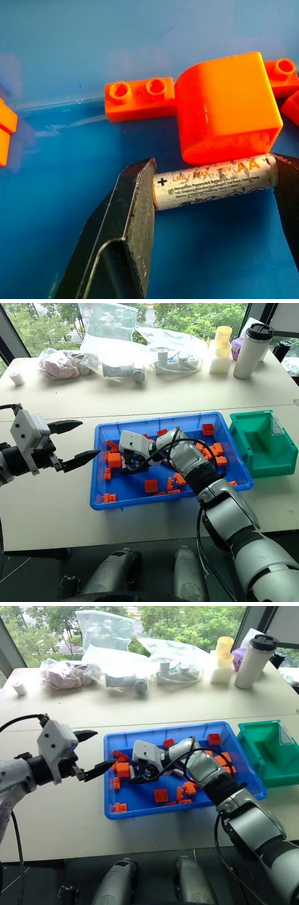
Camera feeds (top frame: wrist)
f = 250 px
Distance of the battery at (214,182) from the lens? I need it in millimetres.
Maybe 90 mm.
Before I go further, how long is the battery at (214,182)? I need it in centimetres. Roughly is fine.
Somewhere around 5 cm.
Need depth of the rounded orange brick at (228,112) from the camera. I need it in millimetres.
Estimated at 80 mm.
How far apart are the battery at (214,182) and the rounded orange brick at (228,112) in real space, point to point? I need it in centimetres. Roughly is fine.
Close to 3 cm.
